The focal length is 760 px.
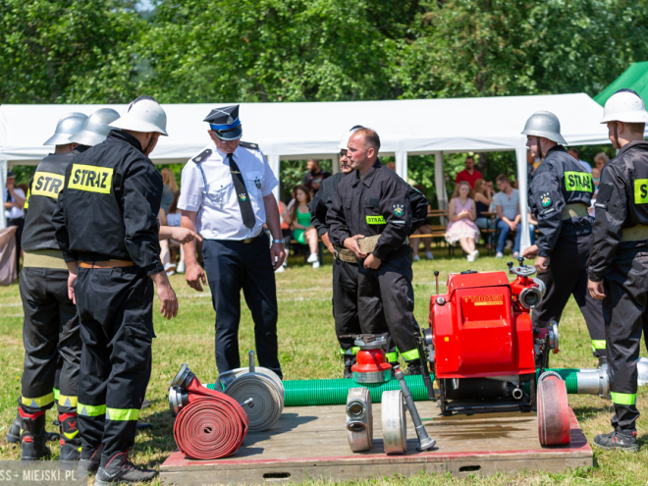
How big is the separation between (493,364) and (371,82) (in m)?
22.0

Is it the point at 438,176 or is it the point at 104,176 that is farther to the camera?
the point at 438,176

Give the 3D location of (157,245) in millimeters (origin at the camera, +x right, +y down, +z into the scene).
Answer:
(-966, 17, 4422)

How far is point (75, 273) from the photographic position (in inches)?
186

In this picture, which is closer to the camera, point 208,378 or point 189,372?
point 189,372

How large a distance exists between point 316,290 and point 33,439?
7.75 meters

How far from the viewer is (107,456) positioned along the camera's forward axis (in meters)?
4.47

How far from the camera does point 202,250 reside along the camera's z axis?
5.98 meters

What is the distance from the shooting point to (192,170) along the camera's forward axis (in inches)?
230

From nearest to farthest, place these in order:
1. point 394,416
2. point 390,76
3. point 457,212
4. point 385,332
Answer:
point 394,416 → point 385,332 → point 457,212 → point 390,76

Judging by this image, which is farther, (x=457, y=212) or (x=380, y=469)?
(x=457, y=212)

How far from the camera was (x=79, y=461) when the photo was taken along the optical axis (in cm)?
463

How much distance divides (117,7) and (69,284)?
93.7 feet

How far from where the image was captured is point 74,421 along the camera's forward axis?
16.4ft

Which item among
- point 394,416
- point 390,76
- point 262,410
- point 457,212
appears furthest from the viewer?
point 390,76

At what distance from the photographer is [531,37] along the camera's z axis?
23.3 meters

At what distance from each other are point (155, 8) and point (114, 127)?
29020 mm

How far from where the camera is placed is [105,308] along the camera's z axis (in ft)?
14.6

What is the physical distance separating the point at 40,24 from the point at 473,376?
1108 inches

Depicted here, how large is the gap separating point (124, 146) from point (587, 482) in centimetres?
326

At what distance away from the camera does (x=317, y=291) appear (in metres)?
12.5

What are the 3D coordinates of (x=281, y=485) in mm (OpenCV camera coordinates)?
(-242, 1374, 4313)

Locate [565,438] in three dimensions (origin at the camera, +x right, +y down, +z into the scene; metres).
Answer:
(1.38, 1.12, 4.33)
